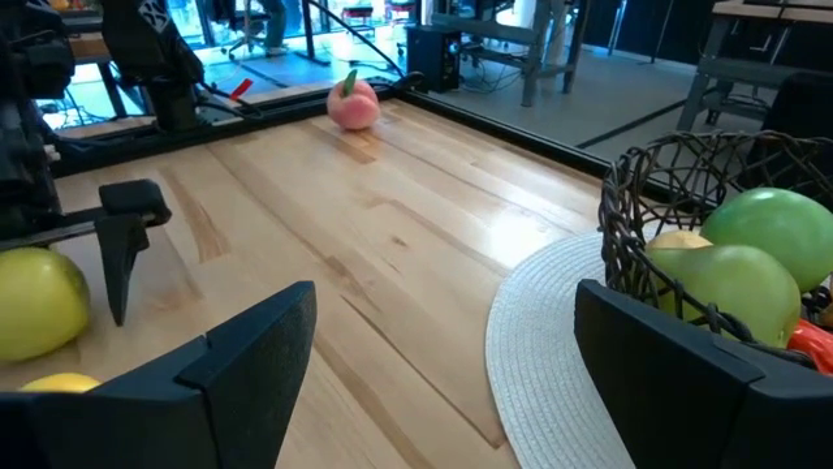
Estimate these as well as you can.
how far do I still have to push forward to be even with the plate at <560, 352>
Use a full sentence.
=> Only counting the approach direction, the plate at <560, 352> is forward of the fingertip plane by 15.7 cm.
What move in the plane at right angles to the fingers makes the tool tip face the plate at <560, 352> head-on? Use a full sentence.
=> For the TCP to aim directly at the plate at <560, 352>, the required in-plane correction is 9.2 cm right and 12.7 cm down.
